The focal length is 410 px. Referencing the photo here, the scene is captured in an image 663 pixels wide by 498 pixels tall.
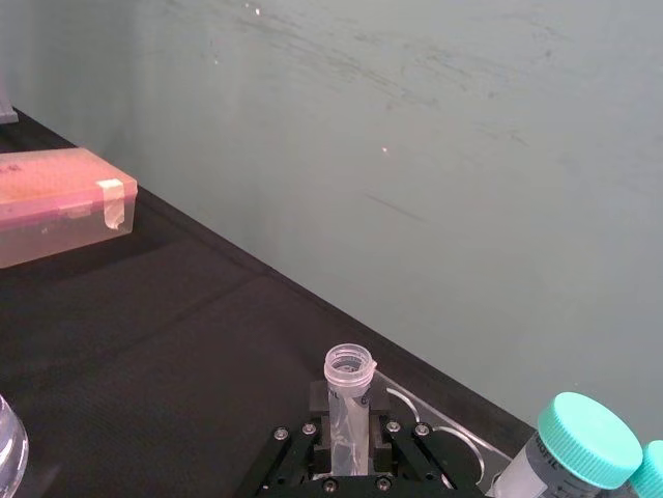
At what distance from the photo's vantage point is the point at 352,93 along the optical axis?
0.678 meters

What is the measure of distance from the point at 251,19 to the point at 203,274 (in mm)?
566

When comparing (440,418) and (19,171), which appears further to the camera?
(19,171)

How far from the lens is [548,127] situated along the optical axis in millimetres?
555

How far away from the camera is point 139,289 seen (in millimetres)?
324

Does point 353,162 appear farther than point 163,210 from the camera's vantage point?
Yes

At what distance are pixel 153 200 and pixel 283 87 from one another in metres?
0.393

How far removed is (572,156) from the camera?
0.552 m

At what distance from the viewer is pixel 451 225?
0.669 meters

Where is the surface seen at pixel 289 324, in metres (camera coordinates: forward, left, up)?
(0.339, 0.034, -0.062)

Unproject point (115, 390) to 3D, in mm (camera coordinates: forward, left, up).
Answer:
(245, 130, -85)

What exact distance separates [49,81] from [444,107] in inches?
41.50

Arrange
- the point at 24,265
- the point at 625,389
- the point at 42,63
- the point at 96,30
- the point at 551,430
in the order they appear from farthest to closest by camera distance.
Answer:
the point at 42,63 > the point at 96,30 > the point at 625,389 > the point at 24,265 > the point at 551,430

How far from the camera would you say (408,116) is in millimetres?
646

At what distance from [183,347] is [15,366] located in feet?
0.316

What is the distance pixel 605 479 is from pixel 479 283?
55.6cm

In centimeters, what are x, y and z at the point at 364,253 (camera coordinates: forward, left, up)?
(76.9, -6.4, -0.7)

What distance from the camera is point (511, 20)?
1.766ft

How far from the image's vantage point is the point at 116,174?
0.357 m

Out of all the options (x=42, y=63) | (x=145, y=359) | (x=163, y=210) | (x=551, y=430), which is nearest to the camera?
(x=551, y=430)

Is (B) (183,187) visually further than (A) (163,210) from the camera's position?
Yes

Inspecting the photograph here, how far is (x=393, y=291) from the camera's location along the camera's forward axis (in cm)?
76.6

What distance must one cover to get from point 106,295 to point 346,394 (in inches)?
9.54
